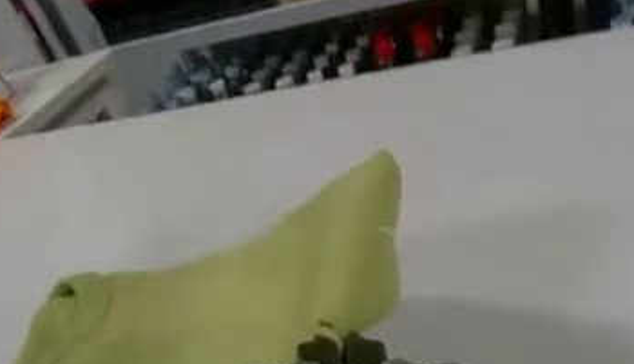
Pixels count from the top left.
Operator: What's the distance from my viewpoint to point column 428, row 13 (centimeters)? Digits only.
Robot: 115.1
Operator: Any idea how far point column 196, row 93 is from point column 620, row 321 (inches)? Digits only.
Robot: 44.4
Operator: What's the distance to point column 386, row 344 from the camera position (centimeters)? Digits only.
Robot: 30.3
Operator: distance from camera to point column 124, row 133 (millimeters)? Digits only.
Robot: 660
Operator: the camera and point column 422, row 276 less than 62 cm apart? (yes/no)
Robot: yes
